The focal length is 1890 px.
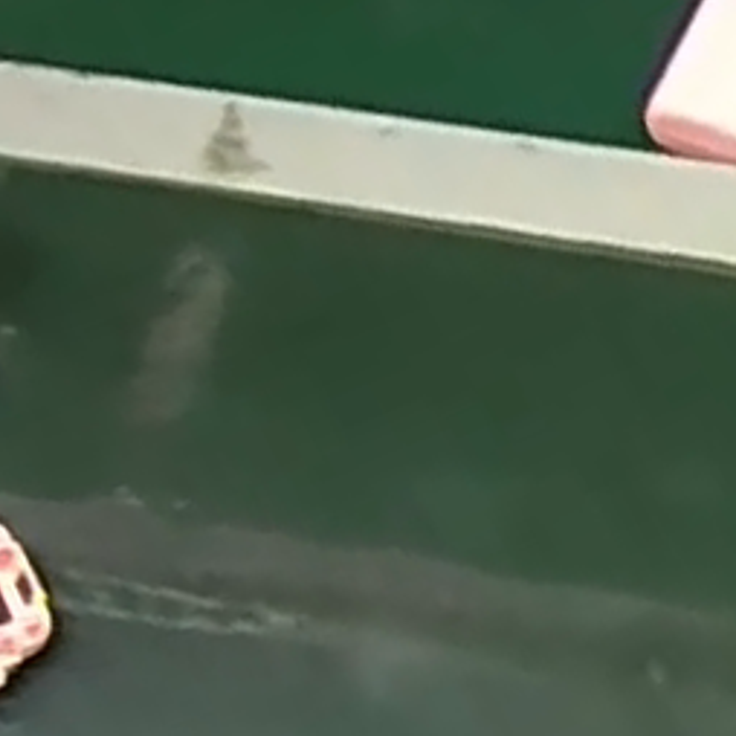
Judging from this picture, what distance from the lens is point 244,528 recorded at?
542mm

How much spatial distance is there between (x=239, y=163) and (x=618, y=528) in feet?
0.581

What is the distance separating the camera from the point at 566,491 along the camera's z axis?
543mm

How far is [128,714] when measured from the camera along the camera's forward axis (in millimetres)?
514

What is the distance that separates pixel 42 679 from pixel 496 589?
0.127m

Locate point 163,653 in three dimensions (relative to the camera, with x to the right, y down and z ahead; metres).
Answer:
(-0.056, 0.078, 0.524)

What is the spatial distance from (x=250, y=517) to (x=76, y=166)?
5.77 inches

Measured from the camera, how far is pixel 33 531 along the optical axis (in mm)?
540

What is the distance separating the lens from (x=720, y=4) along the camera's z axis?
2.064 feet

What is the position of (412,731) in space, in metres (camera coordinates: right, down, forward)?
(0.012, 0.097, 0.510)

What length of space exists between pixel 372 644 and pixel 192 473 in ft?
0.244

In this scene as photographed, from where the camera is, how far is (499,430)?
556mm

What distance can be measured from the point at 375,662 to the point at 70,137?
0.212m

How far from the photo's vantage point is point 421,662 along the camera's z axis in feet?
1.708

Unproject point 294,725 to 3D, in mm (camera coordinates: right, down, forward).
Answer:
(-20, 96, 514)

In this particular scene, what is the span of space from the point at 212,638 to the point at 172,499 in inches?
1.76

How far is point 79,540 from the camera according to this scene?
1.758ft

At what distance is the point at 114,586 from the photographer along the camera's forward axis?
0.529 m
